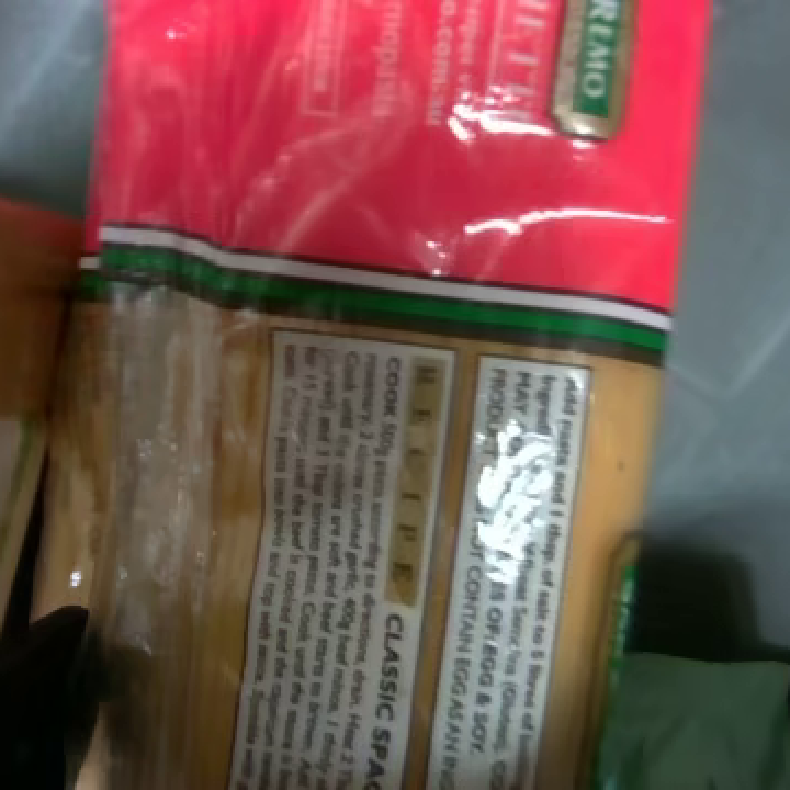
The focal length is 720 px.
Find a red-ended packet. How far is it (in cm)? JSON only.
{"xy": [356, 409], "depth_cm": 7.1}
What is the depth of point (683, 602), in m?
0.110
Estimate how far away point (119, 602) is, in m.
0.081
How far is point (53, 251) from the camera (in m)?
0.092
